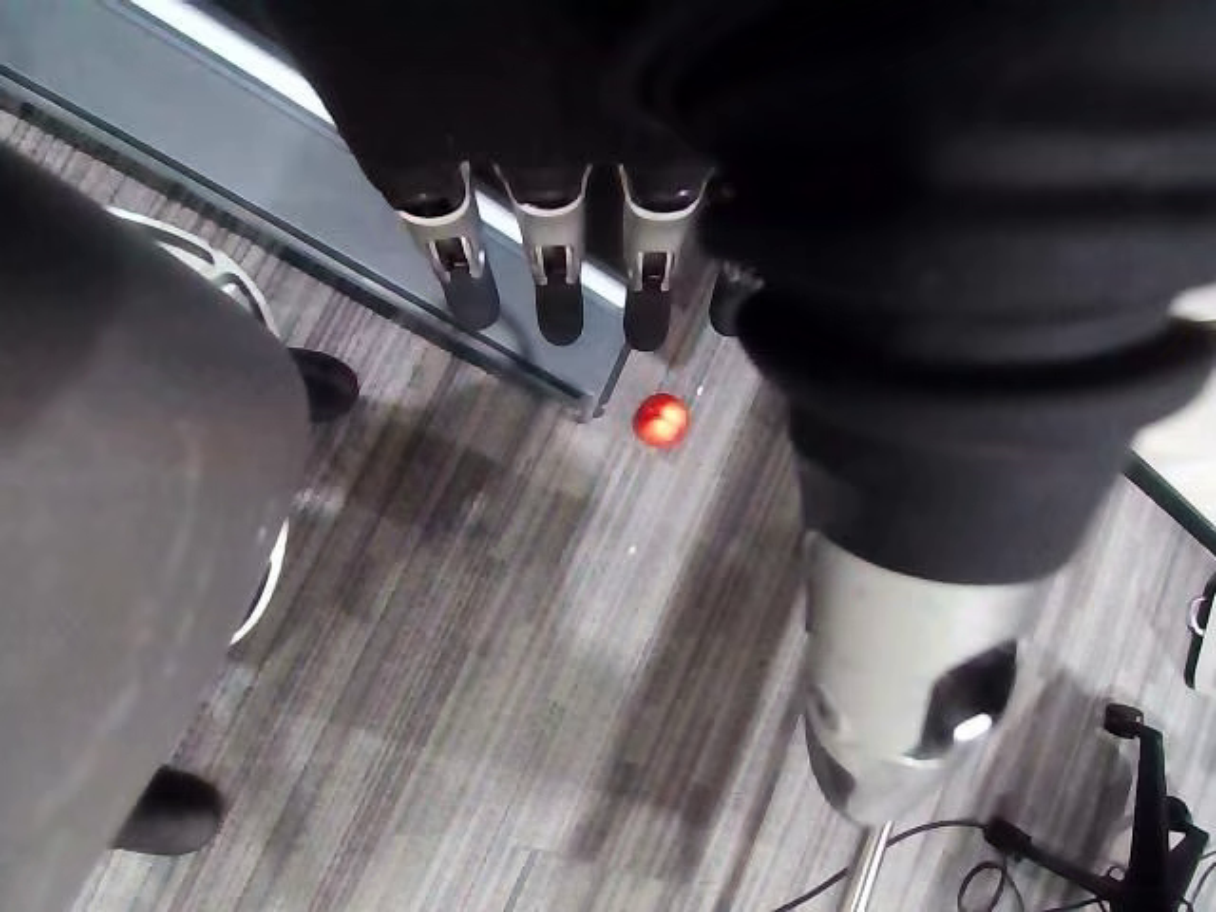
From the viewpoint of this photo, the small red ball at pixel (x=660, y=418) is 24 inches away.
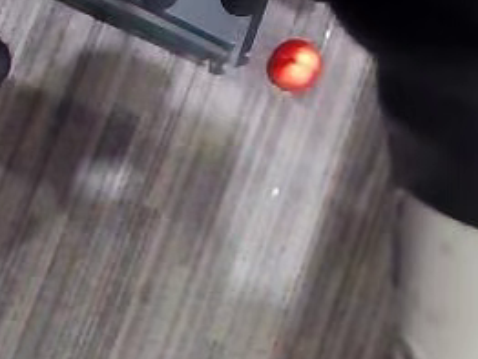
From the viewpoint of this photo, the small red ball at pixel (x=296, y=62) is 24 inches away.
